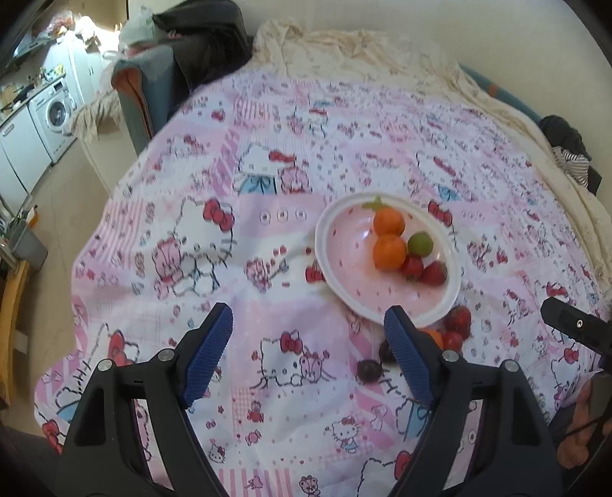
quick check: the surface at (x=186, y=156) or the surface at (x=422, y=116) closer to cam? Measured from the camera, the closer of the surface at (x=186, y=156) and the surface at (x=422, y=116) is the surface at (x=186, y=156).
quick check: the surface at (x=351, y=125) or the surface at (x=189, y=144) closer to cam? Measured from the camera, the closer of the surface at (x=351, y=125) and the surface at (x=189, y=144) is the surface at (x=189, y=144).
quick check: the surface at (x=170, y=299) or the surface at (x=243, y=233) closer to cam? Measured from the camera, the closer of the surface at (x=170, y=299) and the surface at (x=243, y=233) is the surface at (x=170, y=299).
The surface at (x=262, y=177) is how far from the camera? The depth of the surface at (x=262, y=177) is 30.7 cm.
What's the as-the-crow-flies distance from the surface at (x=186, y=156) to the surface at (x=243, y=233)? Measured point to point, the surface at (x=186, y=156) and the surface at (x=243, y=233) are 16.5 cm apart.
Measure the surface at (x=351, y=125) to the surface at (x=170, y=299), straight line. The estimated distance from the surface at (x=170, y=299) to the surface at (x=351, y=125) is 46.6 cm.
